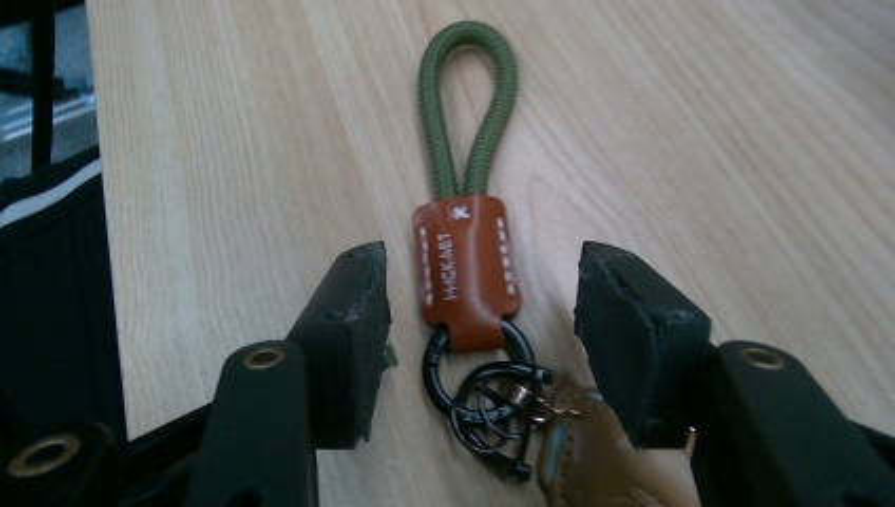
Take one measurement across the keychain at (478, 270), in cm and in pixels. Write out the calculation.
True size: about 12.8 cm
Edges: (435, 37), (517, 480)
Apparent size = sqrt((517 - 435)^2 + (480 - 37)^2) = 451 px
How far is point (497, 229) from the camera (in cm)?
12.0
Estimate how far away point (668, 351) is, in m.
0.07
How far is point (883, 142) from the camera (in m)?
0.13
